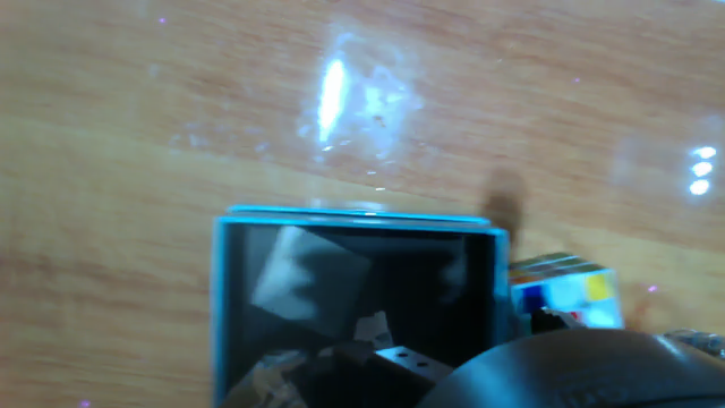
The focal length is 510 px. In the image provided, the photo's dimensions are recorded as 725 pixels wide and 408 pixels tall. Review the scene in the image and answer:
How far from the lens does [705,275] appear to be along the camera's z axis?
0.35 metres

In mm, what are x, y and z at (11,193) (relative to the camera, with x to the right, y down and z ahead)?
(-222, -9, 319)

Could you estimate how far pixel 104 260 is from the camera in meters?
0.33

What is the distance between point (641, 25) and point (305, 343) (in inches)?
11.41

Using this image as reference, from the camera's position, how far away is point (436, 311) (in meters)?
0.29

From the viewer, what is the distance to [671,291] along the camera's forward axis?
347 mm

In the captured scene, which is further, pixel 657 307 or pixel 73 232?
pixel 657 307

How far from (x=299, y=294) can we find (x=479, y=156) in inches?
5.77

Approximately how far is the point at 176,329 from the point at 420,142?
7.81 inches

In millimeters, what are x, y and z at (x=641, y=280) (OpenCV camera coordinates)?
(182, 49, 345)

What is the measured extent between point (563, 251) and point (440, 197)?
0.296ft

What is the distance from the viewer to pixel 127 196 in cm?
32.3

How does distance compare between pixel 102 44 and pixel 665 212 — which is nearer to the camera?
pixel 102 44

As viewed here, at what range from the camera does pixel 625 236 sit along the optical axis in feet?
1.12

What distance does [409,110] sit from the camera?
0.33 m

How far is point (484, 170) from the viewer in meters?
0.33

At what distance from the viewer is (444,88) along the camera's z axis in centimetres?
32.9

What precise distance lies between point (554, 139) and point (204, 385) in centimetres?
27.9

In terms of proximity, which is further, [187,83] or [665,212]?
[665,212]

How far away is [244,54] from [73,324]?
0.665 ft

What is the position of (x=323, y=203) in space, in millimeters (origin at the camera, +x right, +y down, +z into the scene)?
(-30, -3, 330)
